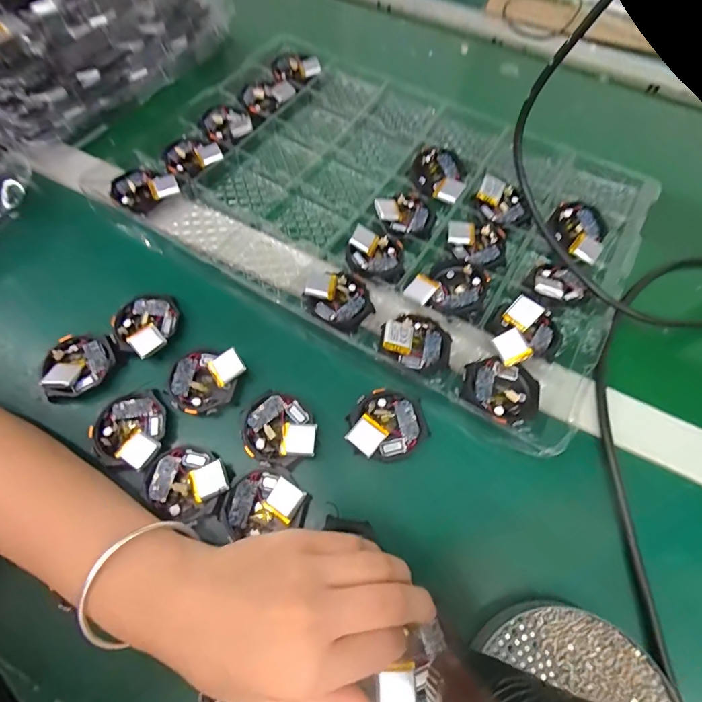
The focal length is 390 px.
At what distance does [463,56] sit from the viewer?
47.2 centimetres

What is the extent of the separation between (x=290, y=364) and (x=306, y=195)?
175 millimetres

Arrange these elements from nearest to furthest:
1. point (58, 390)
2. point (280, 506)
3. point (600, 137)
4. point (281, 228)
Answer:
point (280, 506)
point (58, 390)
point (281, 228)
point (600, 137)

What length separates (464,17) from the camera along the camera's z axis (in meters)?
0.485

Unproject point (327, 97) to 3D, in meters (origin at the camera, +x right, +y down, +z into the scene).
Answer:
(-0.026, -0.279, 0.426)

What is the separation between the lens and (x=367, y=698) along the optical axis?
0.666 feet

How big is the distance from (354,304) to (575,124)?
37.0 cm

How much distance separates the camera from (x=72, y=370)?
0.913 ft

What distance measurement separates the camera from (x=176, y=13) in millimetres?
423

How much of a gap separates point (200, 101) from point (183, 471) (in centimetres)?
36.8

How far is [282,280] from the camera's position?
1.058ft

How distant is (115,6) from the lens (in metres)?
0.366

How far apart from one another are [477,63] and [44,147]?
482mm

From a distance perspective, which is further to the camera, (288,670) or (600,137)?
(600,137)

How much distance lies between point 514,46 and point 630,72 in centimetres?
13.7

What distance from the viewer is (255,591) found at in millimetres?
186

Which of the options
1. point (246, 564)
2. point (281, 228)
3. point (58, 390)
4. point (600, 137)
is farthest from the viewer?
point (600, 137)

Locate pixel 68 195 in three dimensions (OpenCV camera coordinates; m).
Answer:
(-0.259, -0.142, 0.354)

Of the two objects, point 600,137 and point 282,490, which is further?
point 600,137

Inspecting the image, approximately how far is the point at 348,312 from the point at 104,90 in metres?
0.359

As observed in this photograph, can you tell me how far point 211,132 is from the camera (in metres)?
0.388

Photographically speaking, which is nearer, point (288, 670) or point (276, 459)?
point (288, 670)

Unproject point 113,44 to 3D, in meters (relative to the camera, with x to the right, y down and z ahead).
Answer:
(-0.242, -0.314, 0.396)
